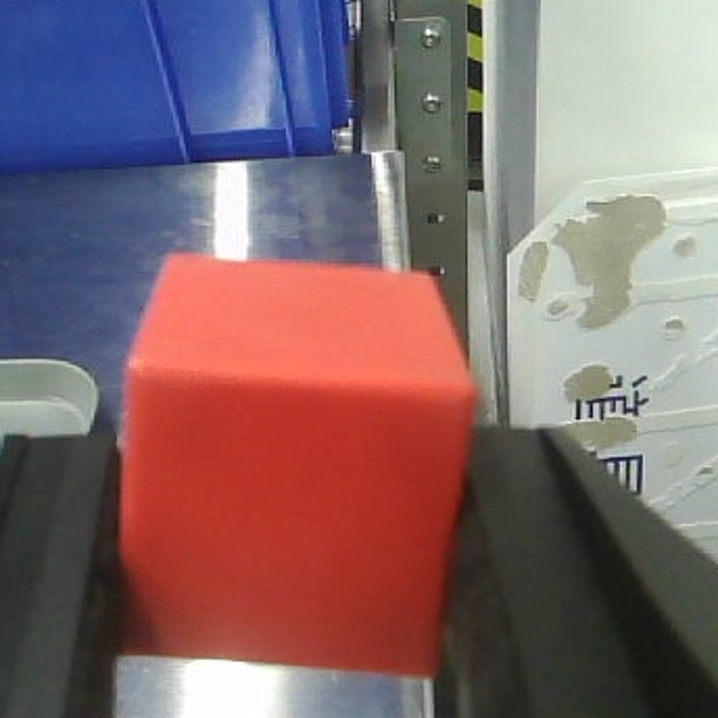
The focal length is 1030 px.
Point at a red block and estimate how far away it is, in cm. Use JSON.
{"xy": [297, 424], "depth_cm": 9.7}
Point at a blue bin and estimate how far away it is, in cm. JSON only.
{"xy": [168, 26], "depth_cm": 56.8}
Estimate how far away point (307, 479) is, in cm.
9.9
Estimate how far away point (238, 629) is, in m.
0.10
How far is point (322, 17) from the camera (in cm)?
57.5
